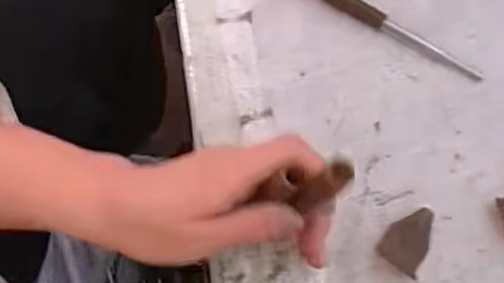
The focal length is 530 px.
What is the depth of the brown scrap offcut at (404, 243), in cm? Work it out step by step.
Edge pixels: (425, 206), (395, 268)
Actual span ≈ 4.2 cm
Span in pixels = √((425 − 395)² + (268 − 206)²) = 69 px
Depth = focal length × actual span / span in pixels = 530 × 4.2 / 69 = 32.3 cm
